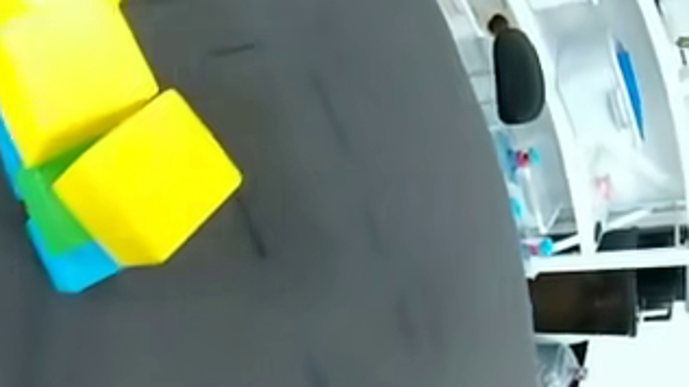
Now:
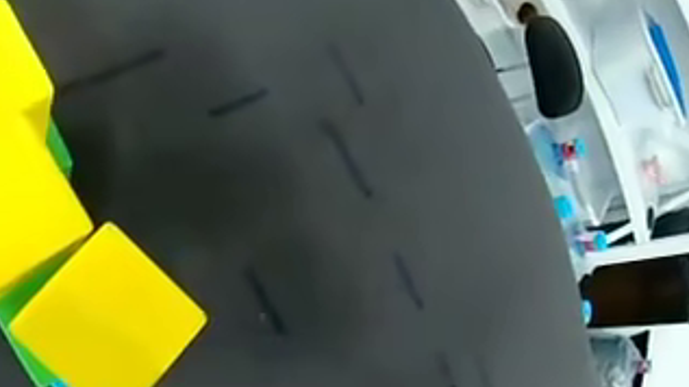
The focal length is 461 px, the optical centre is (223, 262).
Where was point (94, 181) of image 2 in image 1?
hidden
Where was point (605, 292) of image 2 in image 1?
[544, 301]
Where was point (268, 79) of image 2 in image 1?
[266, 34]
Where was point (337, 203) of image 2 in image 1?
[318, 151]
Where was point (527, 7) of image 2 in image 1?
[498, 19]
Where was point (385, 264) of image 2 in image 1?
[356, 212]
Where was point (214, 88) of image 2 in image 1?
[219, 34]
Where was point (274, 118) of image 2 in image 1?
[269, 68]
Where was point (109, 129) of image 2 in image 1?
hidden
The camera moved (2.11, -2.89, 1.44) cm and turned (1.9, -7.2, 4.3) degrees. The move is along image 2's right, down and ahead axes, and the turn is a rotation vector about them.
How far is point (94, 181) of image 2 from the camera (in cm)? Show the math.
Match in image 1: hidden, so can't triangulate
Estimated depth ≈ 17.9 cm
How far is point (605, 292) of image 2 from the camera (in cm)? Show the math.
Match in image 1: (544, 301)
Lens distortion: too large to triangulate
Estimated depth ≈ 128.6 cm
